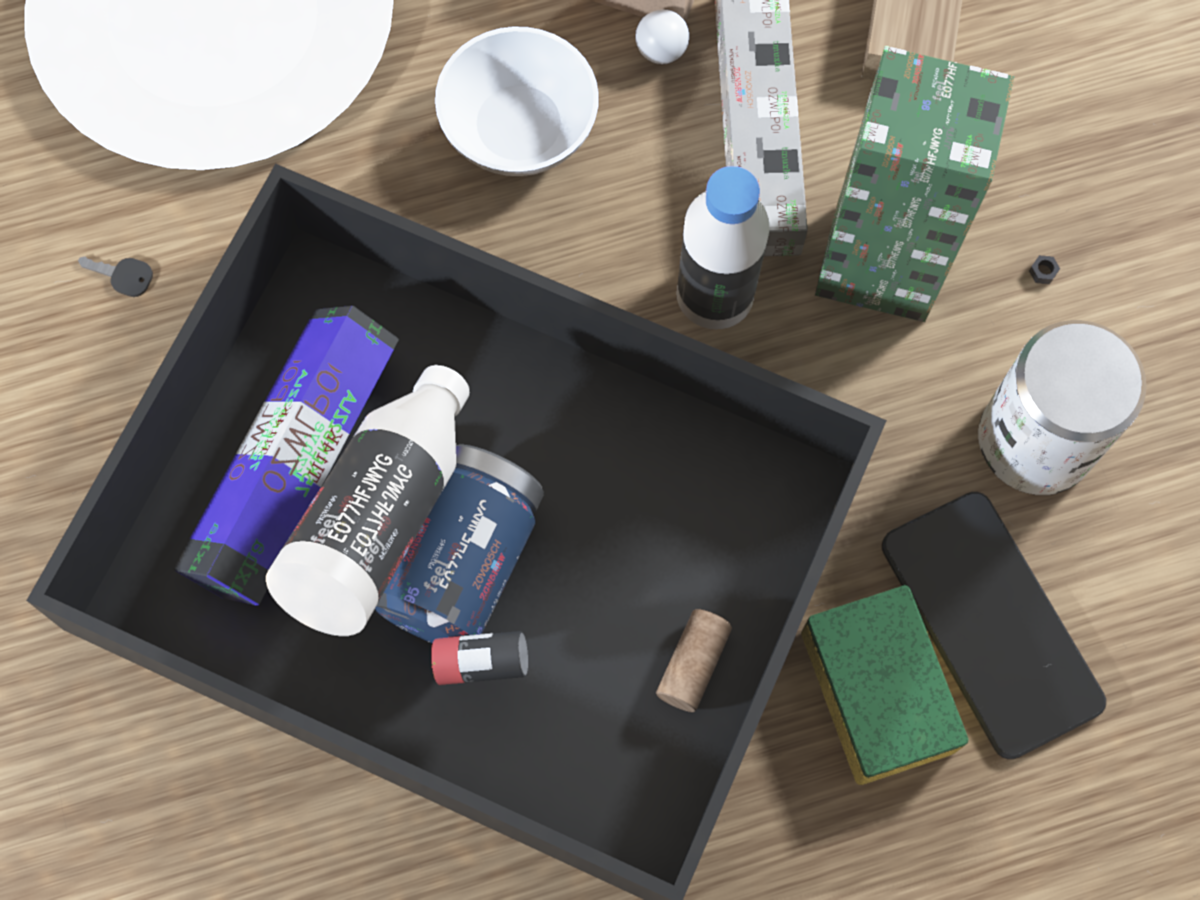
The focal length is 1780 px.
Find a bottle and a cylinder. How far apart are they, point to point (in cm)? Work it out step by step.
Bottle: pixel (370, 508), depth ≈ 95.2 cm
Cylinder: pixel (694, 660), depth ≈ 103.3 cm
Offset across the image ≈ 20.0 cm
Depth offset = 103.3 - 95.2 = 8.1 cm
Straight-line distance = √(offset across the image² + depth offset²) = √(20.0² + 8.1²) = 21.6 cm
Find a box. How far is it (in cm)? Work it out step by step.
Location: (286, 453)
Opposite edges: (212, 592), (364, 314)
Span in the image = √((364 - 212)² + (592 - 314)²) = 317 px
True span ≈ 18.8 cm
Depth = focal length × true span / span in the image = 1780 × 18.8 / 317 = 105.6 cm
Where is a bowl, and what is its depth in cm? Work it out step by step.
Location: (517, 101)
Opposite edges: (435, 101), (597, 101)
Span in the image = 597 - 435 = 162 px
True span ≈ 10.5 cm
Depth = focal length × true span / span in the image = 1780 × 10.5 / 162 = 115.4 cm
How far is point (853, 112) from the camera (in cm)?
118.0
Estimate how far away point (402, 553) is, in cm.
96.7
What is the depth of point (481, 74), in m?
1.17
